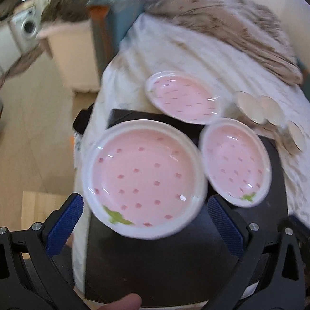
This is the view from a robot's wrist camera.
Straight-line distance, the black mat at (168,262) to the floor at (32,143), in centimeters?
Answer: 96.3
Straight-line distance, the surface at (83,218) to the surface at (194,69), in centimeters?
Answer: 49.1
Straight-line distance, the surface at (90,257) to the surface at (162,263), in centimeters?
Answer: 11.4
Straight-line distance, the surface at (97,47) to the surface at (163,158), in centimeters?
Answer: 38.3
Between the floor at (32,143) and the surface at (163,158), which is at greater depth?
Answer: floor at (32,143)
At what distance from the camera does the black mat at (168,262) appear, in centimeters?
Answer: 18.9
